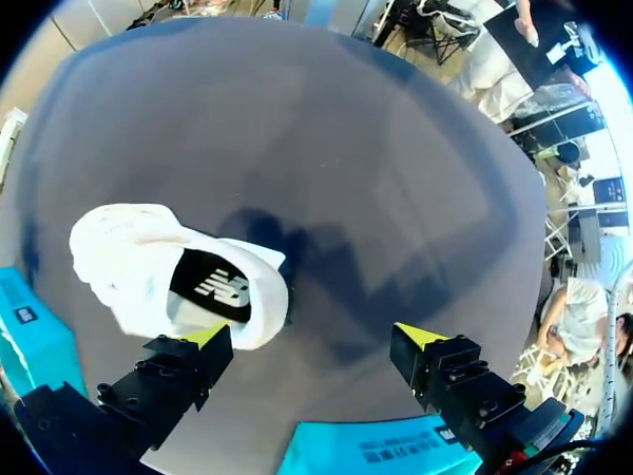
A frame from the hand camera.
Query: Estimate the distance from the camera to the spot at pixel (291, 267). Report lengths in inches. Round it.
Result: 10
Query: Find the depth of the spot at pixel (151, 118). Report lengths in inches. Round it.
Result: 9
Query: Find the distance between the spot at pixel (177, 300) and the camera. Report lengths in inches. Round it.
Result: 7
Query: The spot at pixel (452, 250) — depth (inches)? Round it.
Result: 12
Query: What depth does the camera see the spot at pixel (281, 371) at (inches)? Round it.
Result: 10
